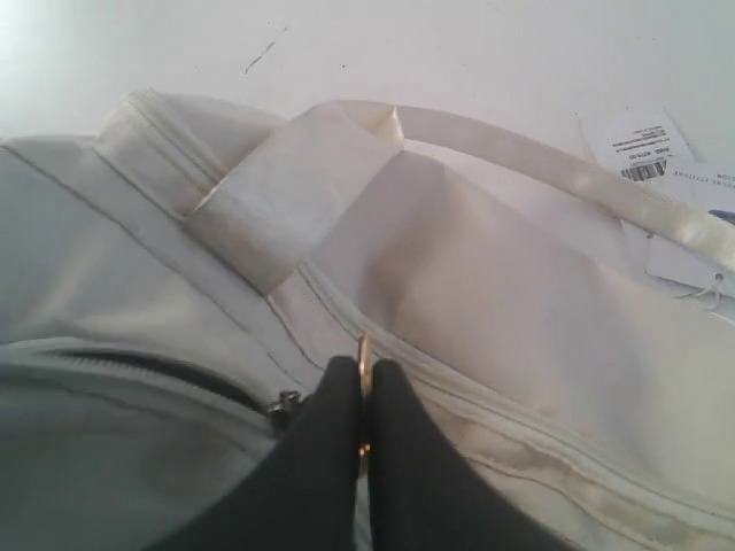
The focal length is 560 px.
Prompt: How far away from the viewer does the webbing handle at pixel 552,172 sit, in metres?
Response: Approximately 0.325 metres.

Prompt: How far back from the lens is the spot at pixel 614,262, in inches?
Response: Approximately 12.1 inches.

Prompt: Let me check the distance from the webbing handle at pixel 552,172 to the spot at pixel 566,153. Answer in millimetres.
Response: Approximately 14 millimetres.

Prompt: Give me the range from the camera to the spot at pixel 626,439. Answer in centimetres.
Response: Approximately 27.1 centimetres.

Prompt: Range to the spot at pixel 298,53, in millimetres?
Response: Approximately 375 millimetres.

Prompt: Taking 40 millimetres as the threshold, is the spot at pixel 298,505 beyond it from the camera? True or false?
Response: True.

